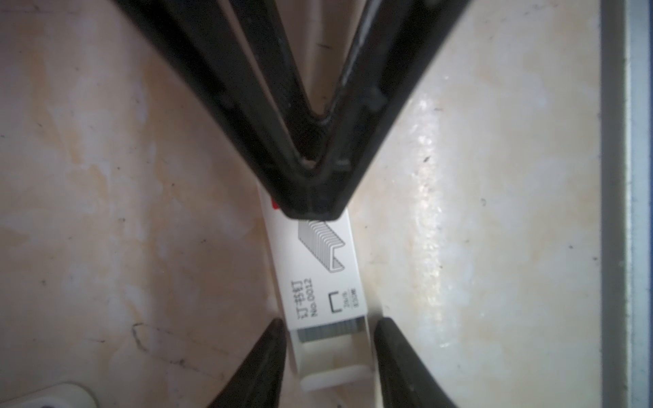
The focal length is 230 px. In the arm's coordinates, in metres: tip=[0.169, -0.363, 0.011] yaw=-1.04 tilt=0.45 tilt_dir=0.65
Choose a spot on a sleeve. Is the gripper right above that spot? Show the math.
Sleeve: at (314, 268)
Spot straight below the gripper: (329, 334)
Offset right in the picture: about -0.004 m
Offset up in the picture: about 0.028 m
Picture right, in the arm's axes = (cos(yaw), sin(yaw)) = (cos(-1.04), sin(-1.04)) = (0.506, -0.862)
Picture up, in the arm's axes = (-sin(yaw), cos(yaw)) = (0.862, 0.506)
Move = offset right * picture right + offset up * picture up = -0.004 * (0.506, -0.862) + 0.028 * (0.862, 0.506) = (0.022, 0.018) m
Target = tip + move = (0.169, -0.363) + (0.022, 0.018) = (0.191, -0.345) m
Distance to move = sqrt(0.022^2 + 0.018^2) = 0.028 m
Lined up (within 0.02 m)? 0.028 >= 0.02, so no
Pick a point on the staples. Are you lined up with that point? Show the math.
Staples: at (329, 330)
Spot straight below the gripper: (329, 334)
Offset right in the picture: about 0.000 m
Offset up in the picture: about 0.002 m
Picture right, in the arm's axes = (cos(yaw), sin(yaw)) = (cos(-1.04), sin(-1.04)) = (0.506, -0.862)
Picture up, in the arm's axes = (-sin(yaw), cos(yaw)) = (0.862, 0.506)
Move = offset right * picture right + offset up * picture up = 0.000 * (0.506, -0.862) + 0.002 * (0.862, 0.506) = (0.002, 0.001) m
Target = tip + move = (0.169, -0.363) + (0.002, 0.001) = (0.171, -0.362) m
Distance to move = sqrt(0.002^2 + 0.001^2) = 0.002 m
Lined up (within 0.02 m)? 0.002 < 0.02, so yes
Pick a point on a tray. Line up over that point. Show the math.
Tray: at (331, 367)
Spot straight below the gripper: (329, 334)
Offset right in the picture: about 0.001 m
Offset up in the picture: about -0.011 m
Picture right, in the arm's axes = (cos(yaw), sin(yaw)) = (cos(-1.04), sin(-1.04)) = (0.506, -0.862)
Picture up, in the arm's axes = (-sin(yaw), cos(yaw)) = (0.862, 0.506)
Move = offset right * picture right + offset up * picture up = 0.001 * (0.506, -0.862) + (-0.011) * (0.862, 0.506) = (-0.009, -0.006) m
Target = tip + move = (0.169, -0.363) + (-0.009, -0.006) = (0.160, -0.369) m
Distance to move = sqrt((-0.009)^2 + (-0.006)^2) = 0.011 m
Lined up to begin with (within 0.02 m)? 0.011 < 0.02, so yes
